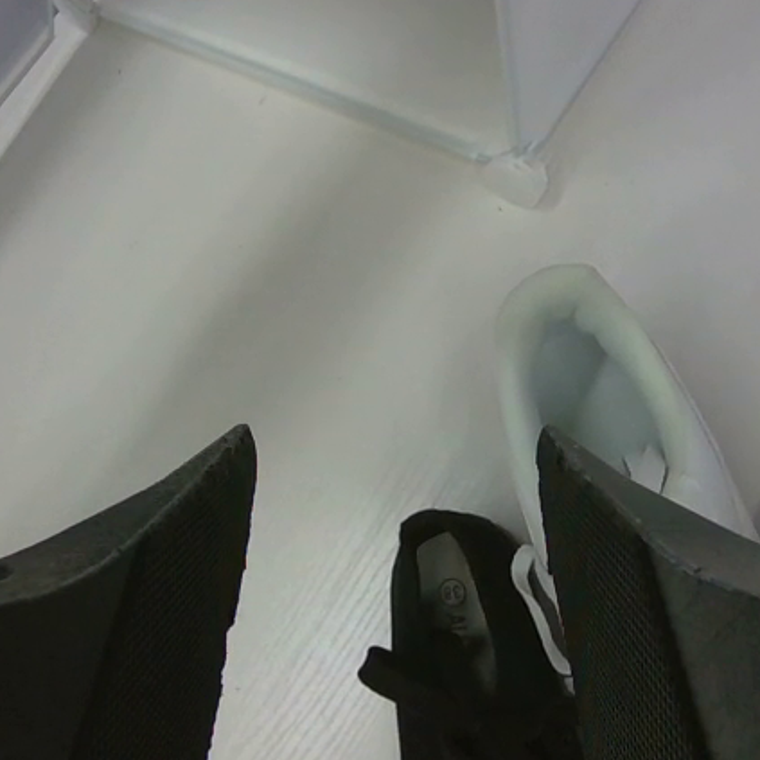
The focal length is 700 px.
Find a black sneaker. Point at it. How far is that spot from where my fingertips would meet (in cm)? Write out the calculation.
Where the fingertips would meet: pixel (393, 446), depth ≈ 14.9 cm
Black sneaker: pixel (468, 674), depth ≈ 27.8 cm
Ahead = object depth − fingertip depth = 27.8 − 14.9 = 12.9 cm
Right of the fingertips ≈ 2.8 cm
Down from the fingertips ≈ 10.9 cm
Total distance = √(ahead² + right² + down²) = √(12.9² + 2.8² + 10.9²) = 17.1 cm
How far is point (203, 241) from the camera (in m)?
0.458
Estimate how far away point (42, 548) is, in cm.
8.7
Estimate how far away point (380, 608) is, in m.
0.347
